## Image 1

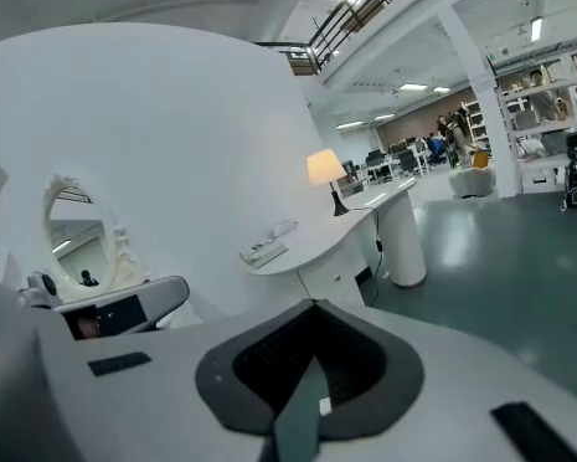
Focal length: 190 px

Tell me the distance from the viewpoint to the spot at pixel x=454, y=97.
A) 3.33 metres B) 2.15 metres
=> A
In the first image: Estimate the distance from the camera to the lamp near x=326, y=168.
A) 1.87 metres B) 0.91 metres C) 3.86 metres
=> B
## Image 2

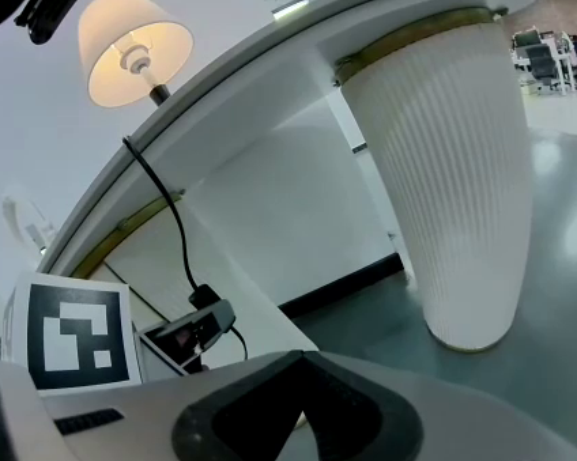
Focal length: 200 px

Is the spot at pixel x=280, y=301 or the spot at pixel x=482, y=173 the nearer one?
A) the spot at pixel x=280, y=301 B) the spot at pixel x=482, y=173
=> B
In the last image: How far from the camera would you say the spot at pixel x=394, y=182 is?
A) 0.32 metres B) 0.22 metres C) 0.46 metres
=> A
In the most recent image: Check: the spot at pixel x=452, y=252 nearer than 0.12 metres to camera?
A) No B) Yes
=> A
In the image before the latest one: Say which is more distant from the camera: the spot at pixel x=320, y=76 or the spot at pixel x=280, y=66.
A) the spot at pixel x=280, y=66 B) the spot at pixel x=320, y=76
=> B
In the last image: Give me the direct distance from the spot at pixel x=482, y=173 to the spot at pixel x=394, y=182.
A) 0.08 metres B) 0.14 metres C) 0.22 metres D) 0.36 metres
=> B
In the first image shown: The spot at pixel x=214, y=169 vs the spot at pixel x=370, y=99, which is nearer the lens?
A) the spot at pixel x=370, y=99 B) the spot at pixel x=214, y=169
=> B
